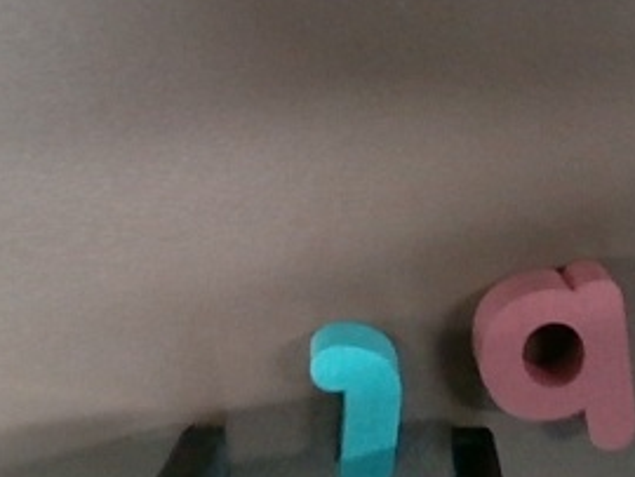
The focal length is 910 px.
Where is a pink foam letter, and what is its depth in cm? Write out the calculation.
Pixel: (551, 325)
Edges: (481, 369), (628, 352)
Apparent size = √((628 - 481)² + (369 - 352)²) = 148 px
Real size ≈ 2.4 cm
Depth = focal length · real size / apparent size = 910 · 2.4 / 148 = 14.8 cm
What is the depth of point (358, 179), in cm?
14.6
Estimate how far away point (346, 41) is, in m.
0.14
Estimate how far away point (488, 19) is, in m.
0.14
